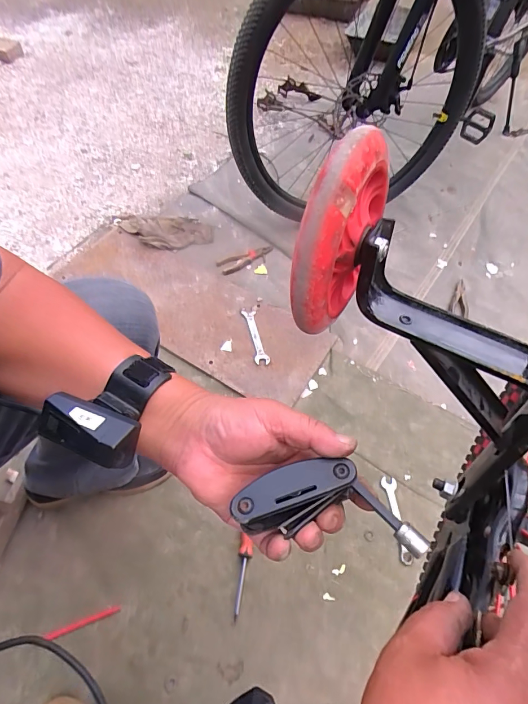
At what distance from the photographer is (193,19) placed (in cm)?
213.3

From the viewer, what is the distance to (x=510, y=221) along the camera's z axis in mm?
1121

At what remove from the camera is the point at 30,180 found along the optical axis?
1.303 metres

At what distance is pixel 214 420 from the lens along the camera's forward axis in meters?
0.281

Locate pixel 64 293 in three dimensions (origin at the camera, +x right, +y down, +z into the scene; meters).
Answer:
(-0.170, -0.050, 0.328)

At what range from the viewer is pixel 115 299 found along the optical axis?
1.551 feet

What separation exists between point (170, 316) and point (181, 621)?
0.661 meters

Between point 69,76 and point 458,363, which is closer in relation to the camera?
point 458,363

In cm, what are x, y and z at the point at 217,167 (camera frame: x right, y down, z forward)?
(-16.3, -64.6, 134.7)

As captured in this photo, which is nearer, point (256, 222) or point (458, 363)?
point (458, 363)

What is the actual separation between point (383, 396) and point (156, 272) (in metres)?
0.674

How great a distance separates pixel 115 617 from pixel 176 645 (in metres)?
0.112

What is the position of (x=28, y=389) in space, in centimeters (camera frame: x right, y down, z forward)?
(-18.3, 2.9, 29.9)

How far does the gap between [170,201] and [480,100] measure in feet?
3.862

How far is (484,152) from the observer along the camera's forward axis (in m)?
1.294

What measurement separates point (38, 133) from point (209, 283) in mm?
1059

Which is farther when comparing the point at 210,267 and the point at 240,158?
the point at 210,267

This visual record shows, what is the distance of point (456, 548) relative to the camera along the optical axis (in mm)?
290

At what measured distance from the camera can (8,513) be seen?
692 mm

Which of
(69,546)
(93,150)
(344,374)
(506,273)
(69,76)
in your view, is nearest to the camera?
(69,546)

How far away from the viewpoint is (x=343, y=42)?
185.5cm

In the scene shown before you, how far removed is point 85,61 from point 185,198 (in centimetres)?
119.5

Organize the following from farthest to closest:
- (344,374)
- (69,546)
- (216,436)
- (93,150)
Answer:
(93,150) → (344,374) → (69,546) → (216,436)
